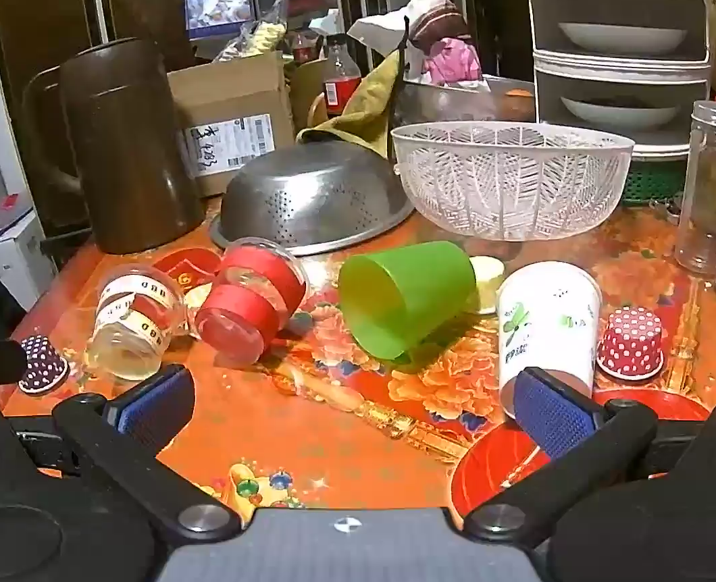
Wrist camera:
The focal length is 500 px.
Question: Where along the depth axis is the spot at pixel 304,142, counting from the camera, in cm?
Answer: 62.6 centimeters

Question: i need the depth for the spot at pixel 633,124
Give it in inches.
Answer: 19.6 inches

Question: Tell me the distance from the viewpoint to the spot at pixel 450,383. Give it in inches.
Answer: 12.4 inches

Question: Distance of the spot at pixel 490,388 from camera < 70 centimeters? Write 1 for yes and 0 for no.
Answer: 1

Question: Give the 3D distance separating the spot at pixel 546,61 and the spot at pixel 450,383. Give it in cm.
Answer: 40.9 centimeters

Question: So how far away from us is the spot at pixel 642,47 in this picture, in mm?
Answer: 444 millimeters

